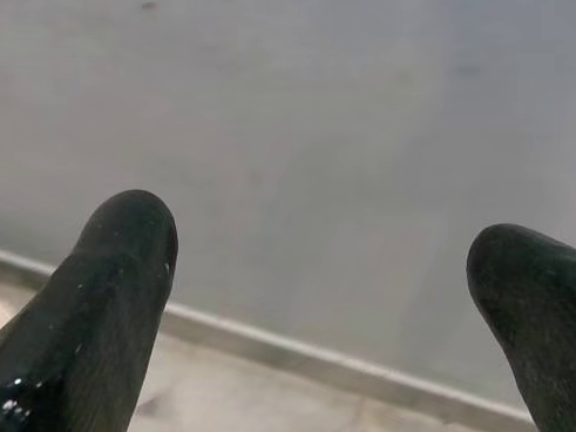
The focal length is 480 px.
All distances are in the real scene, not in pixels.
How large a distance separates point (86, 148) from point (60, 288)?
800mm

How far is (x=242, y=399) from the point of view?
914mm

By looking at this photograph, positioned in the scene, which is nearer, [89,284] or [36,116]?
[89,284]

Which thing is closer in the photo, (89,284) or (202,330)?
(89,284)

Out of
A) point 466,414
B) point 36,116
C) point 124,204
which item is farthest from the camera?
point 466,414

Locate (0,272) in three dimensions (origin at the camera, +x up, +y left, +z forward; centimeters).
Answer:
(-11.7, 59.0, 98.2)

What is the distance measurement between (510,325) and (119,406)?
6.8cm

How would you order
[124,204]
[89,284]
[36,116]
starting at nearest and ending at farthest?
[89,284]
[124,204]
[36,116]

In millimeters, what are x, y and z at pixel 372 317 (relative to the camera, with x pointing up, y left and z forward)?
(-179, -149, 838)

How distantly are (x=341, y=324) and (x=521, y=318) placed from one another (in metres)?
0.81

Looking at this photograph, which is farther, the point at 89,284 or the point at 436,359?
the point at 436,359

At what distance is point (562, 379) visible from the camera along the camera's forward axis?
7.1 centimetres

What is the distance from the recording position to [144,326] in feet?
0.26

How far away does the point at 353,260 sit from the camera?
0.78 m

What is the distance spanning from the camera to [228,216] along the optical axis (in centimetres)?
79.3

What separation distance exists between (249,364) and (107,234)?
942 mm

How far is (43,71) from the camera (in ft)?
2.51

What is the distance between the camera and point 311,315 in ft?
2.85

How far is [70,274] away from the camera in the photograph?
0.226ft

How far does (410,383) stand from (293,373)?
23.0cm

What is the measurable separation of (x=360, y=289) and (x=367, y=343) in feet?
0.45

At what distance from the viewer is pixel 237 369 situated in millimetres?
959

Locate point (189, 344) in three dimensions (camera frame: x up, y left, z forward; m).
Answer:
(-0.264, 0.202, 0.983)
